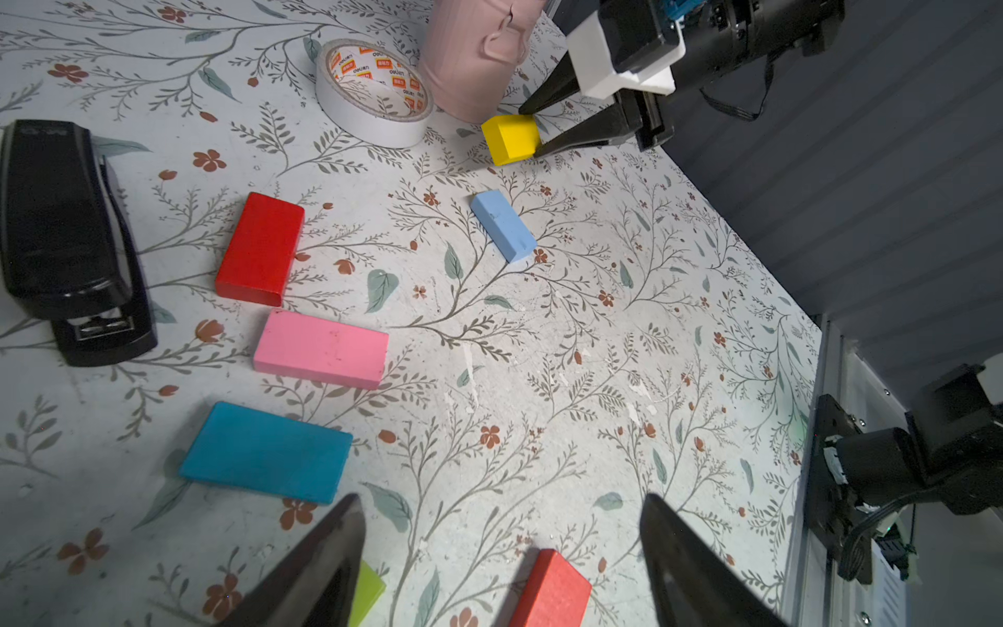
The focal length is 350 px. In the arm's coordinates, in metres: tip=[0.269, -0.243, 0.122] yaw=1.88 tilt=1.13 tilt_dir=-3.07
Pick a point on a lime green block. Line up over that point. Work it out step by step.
Lime green block: pixel (371, 586)
Spot straight below the gripper: (405, 539)
Gap right in the image: about -0.016 m
Gap up in the image: about -0.017 m
Image right, in the arm's axes = (cos(yaw), sin(yaw)) = (cos(1.88), sin(1.88)) = (-0.304, 0.953)
Image up, in the arm's axes = (-sin(yaw), cos(yaw)) = (-0.953, -0.304)
Move = gap right * image right + gap up * image up = -0.016 * (-0.304, 0.953) + (-0.017) * (-0.953, -0.304) = (0.021, -0.010) m
Target = tip + move = (0.269, -0.243) + (0.021, -0.010) = (0.290, -0.253) m
Distance to move = sqrt(0.021^2 + (-0.010)^2) = 0.023 m
Lined up before the move (within 0.02 m)? 0.023 >= 0.02, so no
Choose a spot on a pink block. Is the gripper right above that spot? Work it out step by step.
Pink block: pixel (315, 349)
Spot straight below the gripper: (405, 539)
Gap right in the image: about -0.063 m
Gap up in the image: about 0.078 m
Image right, in the arm's axes = (cos(yaw), sin(yaw)) = (cos(1.88), sin(1.88)) = (-0.304, 0.953)
Image up, in the arm's axes = (-sin(yaw), cos(yaw)) = (-0.953, -0.304)
Move = gap right * image right + gap up * image up = -0.063 * (-0.304, 0.953) + 0.078 * (-0.953, -0.304) = (-0.055, -0.084) m
Target = tip + move = (0.269, -0.243) + (-0.055, -0.084) = (0.214, -0.327) m
Distance to move = sqrt((-0.055)^2 + (-0.084)^2) = 0.100 m
Lined up (within 0.02 m)? 0.100 >= 0.02, so no
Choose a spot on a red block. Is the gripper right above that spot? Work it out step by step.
Red block: pixel (252, 275)
Spot straight below the gripper: (405, 539)
Gap right in the image: about -0.102 m
Gap up in the image: about 0.108 m
Image right, in the arm's axes = (cos(yaw), sin(yaw)) = (cos(1.88), sin(1.88)) = (-0.304, 0.953)
Image up, in the arm's axes = (-sin(yaw), cos(yaw)) = (-0.953, -0.304)
Move = gap right * image right + gap up * image up = -0.102 * (-0.304, 0.953) + 0.108 * (-0.953, -0.304) = (-0.072, -0.130) m
Target = tip + move = (0.269, -0.243) + (-0.072, -0.130) = (0.197, -0.373) m
Distance to move = sqrt((-0.072)^2 + (-0.130)^2) = 0.149 m
Lined up (within 0.02 m)? 0.149 >= 0.02, so no
